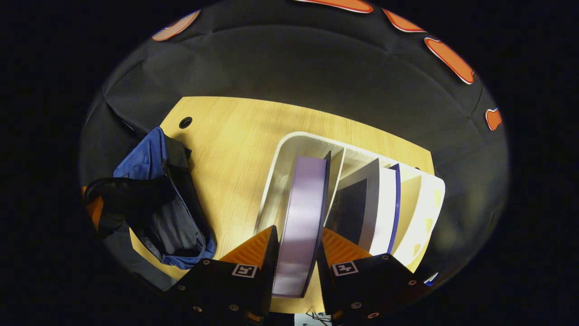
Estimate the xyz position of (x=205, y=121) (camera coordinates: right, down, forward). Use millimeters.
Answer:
(-293, -178, 413)

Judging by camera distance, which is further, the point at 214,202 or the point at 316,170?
the point at 214,202

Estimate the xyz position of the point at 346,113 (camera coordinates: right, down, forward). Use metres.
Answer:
(0.181, -0.197, 0.420)

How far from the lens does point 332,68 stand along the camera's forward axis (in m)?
0.25

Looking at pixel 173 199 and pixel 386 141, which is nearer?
pixel 173 199

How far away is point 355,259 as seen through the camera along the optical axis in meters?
0.07

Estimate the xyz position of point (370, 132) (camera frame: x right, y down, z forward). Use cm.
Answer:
(27.4, -13.5, 43.0)

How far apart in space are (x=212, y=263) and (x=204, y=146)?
41.1 cm

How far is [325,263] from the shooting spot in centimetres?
7.8

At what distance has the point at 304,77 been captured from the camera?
0.993 feet

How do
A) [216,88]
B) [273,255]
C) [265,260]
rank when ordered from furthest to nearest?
[216,88] → [273,255] → [265,260]

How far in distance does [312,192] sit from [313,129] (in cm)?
33.1

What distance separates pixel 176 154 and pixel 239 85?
11.57 inches

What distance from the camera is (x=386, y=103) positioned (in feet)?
1.01

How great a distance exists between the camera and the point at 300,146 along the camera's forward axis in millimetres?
214

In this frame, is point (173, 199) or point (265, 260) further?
point (173, 199)

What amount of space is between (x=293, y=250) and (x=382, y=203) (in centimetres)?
9.4

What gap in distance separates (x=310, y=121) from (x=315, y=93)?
10.4cm

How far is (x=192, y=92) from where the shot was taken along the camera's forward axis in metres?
0.41

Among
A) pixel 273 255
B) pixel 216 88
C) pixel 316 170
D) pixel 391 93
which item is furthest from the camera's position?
pixel 216 88

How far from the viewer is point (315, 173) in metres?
0.14

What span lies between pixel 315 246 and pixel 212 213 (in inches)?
12.43

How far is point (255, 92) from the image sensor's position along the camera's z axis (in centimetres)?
39.8
